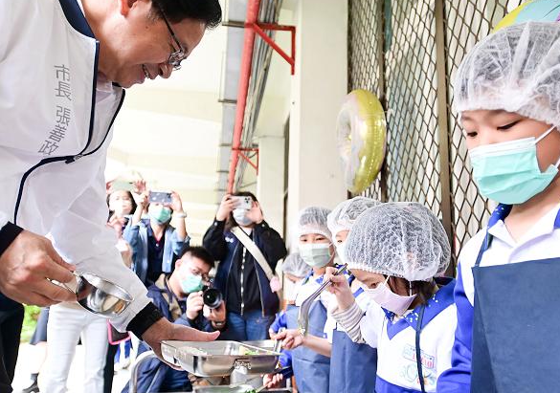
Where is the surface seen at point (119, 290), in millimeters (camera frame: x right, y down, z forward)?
(-317, 185, 1017)

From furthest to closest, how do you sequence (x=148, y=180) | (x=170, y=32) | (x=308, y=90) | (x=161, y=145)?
(x=148, y=180) → (x=161, y=145) → (x=308, y=90) → (x=170, y=32)

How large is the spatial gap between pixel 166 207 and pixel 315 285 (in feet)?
8.15

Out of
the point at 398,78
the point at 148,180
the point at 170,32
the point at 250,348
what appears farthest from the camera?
the point at 148,180

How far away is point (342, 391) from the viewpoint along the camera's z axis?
2078mm

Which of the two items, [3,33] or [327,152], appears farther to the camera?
[327,152]

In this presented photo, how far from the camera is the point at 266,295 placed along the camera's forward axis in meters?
3.86

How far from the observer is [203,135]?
31.6ft

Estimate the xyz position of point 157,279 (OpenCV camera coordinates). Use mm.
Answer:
(-1031, 702, 4340)

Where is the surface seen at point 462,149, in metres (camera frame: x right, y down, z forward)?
(0.92, -0.24, 2.63)

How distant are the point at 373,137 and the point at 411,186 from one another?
1.36ft

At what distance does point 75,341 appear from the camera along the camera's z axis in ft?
11.3

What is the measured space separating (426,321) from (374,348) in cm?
54

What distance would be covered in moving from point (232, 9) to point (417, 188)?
7.83ft

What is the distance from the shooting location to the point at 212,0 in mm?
1250

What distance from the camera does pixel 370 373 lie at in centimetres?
205

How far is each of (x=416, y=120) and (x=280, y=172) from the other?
579 centimetres

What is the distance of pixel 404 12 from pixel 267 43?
1558 mm

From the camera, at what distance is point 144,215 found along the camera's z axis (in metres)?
4.33

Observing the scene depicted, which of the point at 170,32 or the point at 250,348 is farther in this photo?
the point at 250,348

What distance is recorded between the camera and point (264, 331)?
3.83m

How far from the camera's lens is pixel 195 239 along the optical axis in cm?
2074
